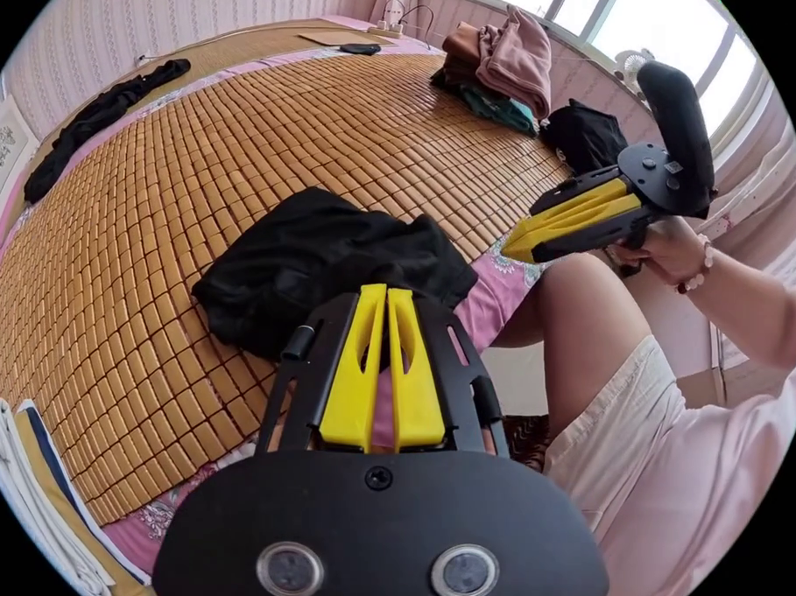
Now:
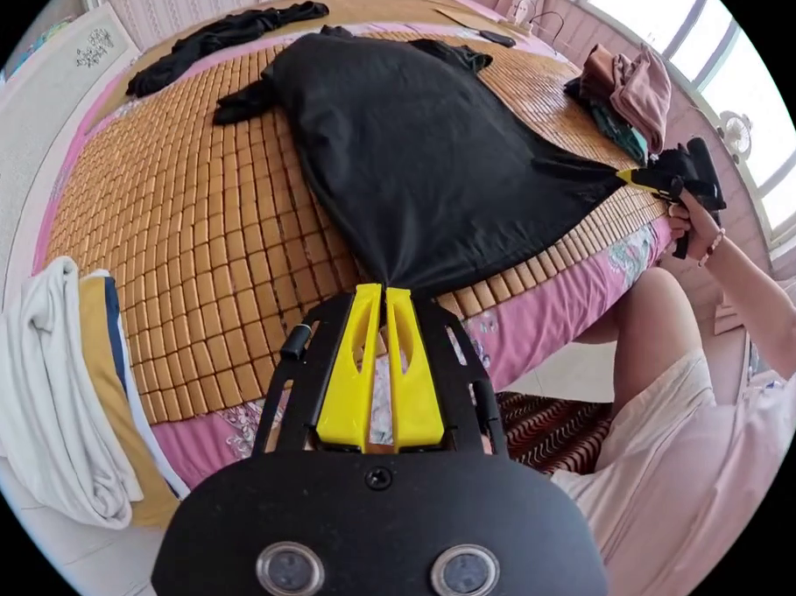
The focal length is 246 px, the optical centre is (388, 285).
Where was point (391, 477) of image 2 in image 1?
on the gripper
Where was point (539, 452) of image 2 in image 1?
hidden
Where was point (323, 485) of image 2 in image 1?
on the gripper
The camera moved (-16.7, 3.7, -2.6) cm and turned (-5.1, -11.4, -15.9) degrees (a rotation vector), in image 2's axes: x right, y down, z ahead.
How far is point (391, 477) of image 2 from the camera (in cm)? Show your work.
Match in image 1: it moves with the camera, so can't triangulate
Depth ≈ 4.6 cm
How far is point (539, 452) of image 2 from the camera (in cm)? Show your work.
Match in image 1: hidden, so can't triangulate
Depth ≈ 34.0 cm
